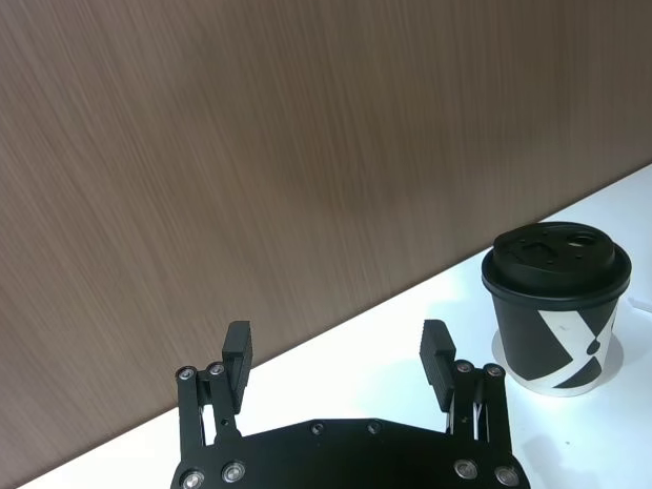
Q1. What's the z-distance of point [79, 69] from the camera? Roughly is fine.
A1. From the viewpoint of this photo, point [79, 69] is 0.29 m away.

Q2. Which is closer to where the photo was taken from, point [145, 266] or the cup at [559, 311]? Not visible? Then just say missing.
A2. Between point [145, 266] and the cup at [559, 311], the one more in the foreground is the cup at [559, 311].

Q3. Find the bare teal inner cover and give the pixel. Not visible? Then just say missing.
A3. missing

